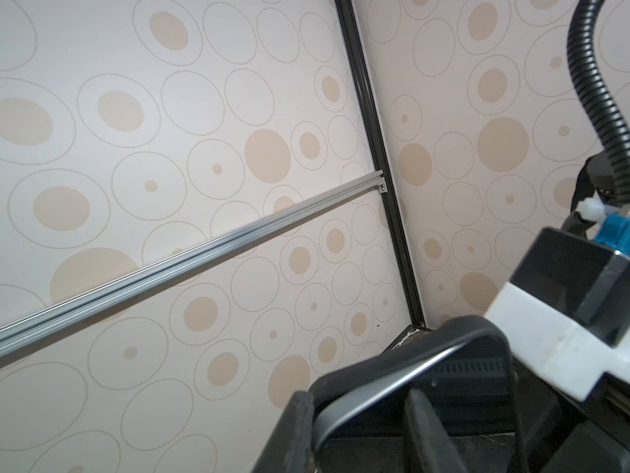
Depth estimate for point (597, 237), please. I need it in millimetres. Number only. 102
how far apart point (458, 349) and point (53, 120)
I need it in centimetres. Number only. 59.1
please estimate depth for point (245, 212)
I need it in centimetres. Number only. 64.2
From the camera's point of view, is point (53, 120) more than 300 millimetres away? yes
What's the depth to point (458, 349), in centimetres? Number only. 9.4
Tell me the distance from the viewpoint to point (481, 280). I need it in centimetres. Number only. 73.5
